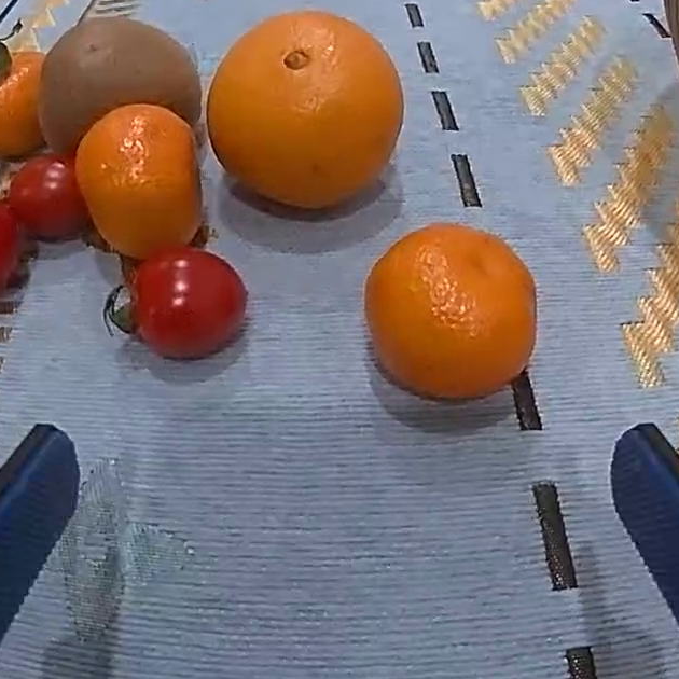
The breadth of the mandarin is about 1.6 in.
Out of the mandarin and the cloth, closest to the camera is the cloth.
